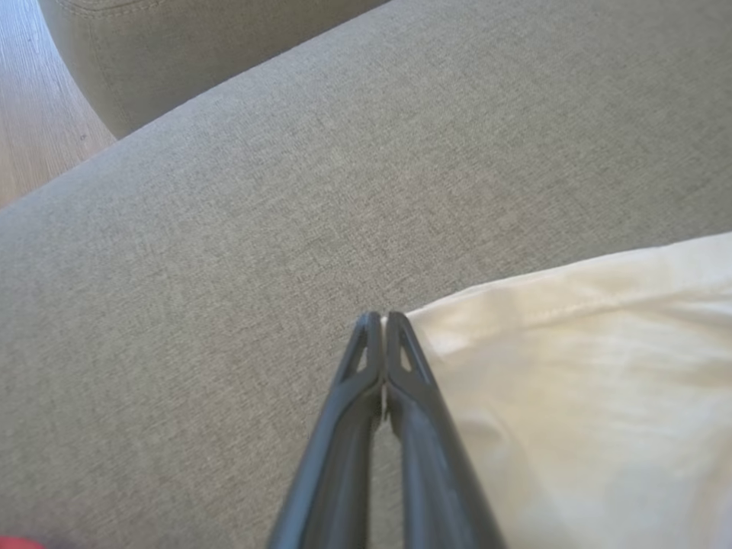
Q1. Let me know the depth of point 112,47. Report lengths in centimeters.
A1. 27.0 cm

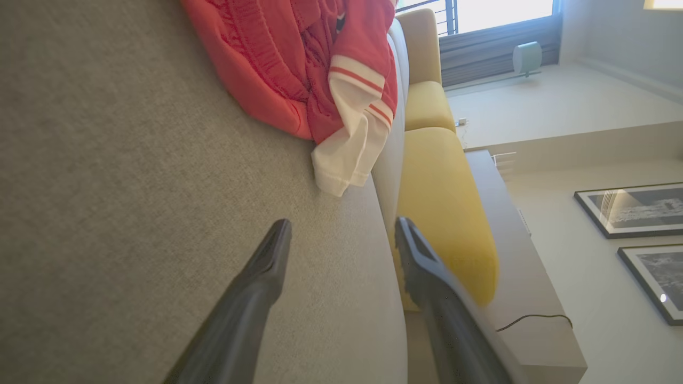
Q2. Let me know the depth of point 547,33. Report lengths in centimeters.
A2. 290.8 cm

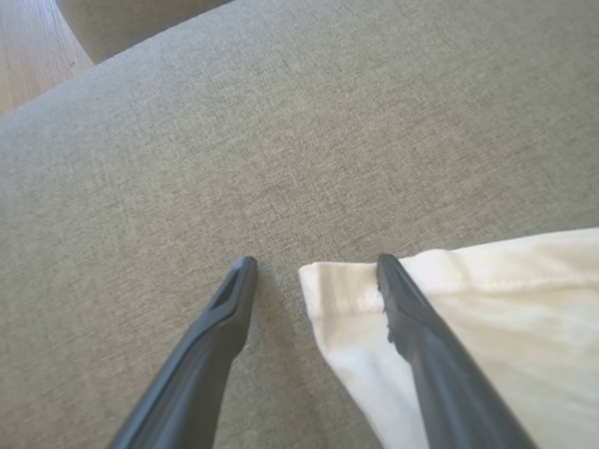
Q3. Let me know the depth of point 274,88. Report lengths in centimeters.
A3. 12.0 cm

